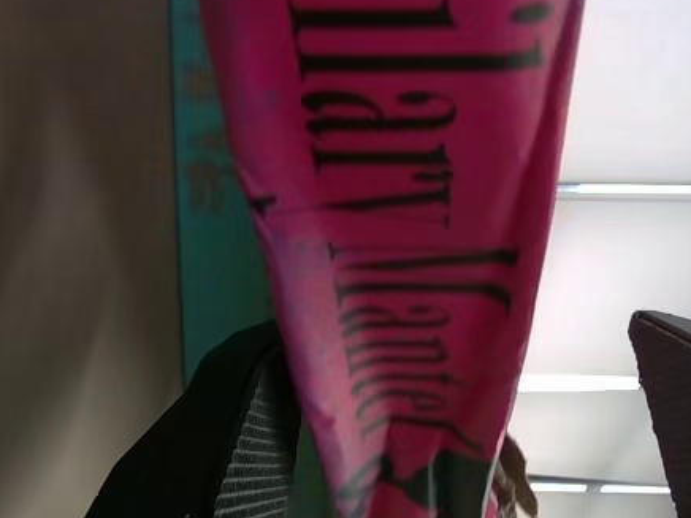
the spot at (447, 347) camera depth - 80mm.
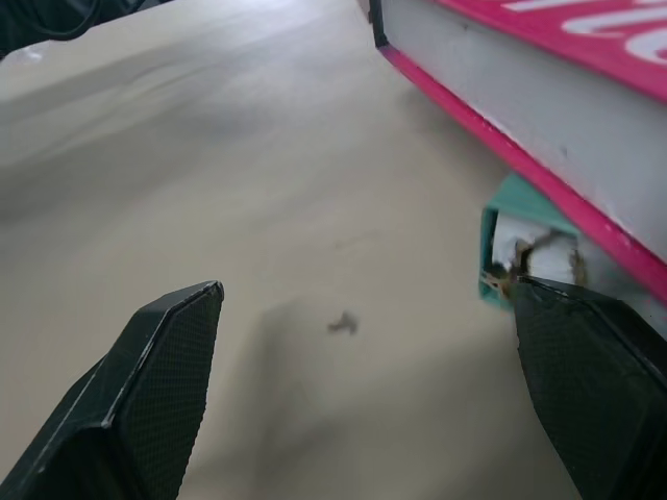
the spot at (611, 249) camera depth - 73mm.
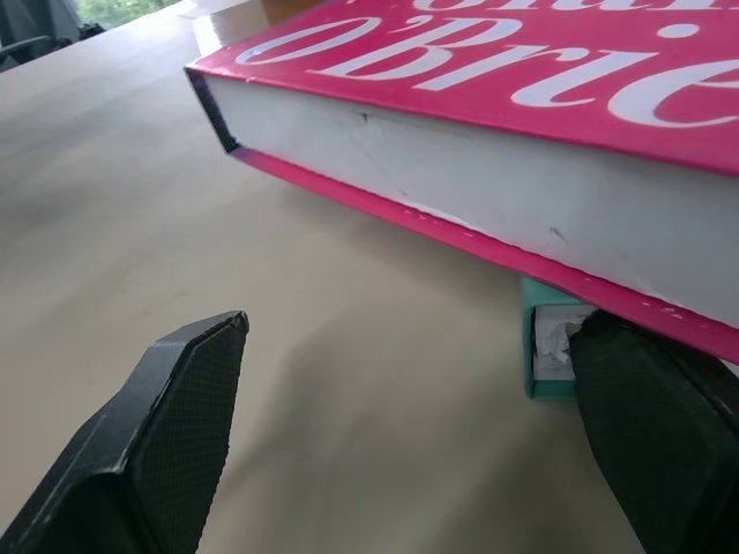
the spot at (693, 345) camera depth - 63mm.
